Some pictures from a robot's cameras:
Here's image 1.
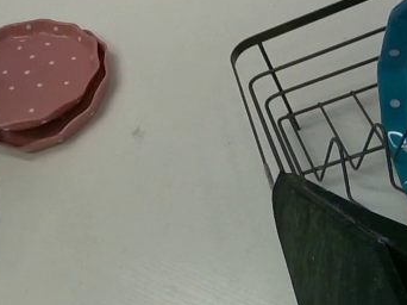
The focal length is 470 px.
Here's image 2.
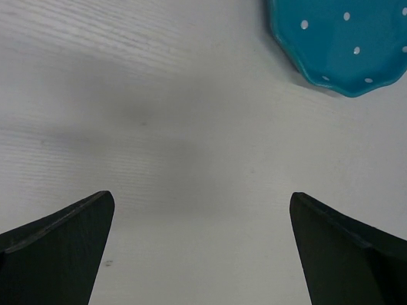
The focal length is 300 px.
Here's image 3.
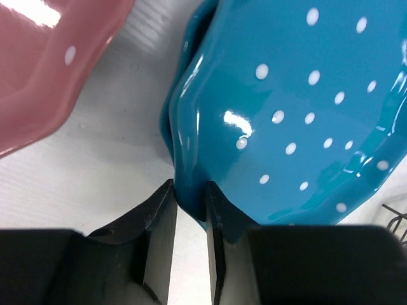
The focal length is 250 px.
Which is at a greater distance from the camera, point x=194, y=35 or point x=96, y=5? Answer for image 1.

point x=96, y=5

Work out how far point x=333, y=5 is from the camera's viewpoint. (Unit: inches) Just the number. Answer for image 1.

15.1

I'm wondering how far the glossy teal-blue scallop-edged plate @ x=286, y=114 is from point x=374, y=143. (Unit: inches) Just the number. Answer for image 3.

3.9

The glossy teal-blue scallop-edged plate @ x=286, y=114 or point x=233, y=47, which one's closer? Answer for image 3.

point x=233, y=47

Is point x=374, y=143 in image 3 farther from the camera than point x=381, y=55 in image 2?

no

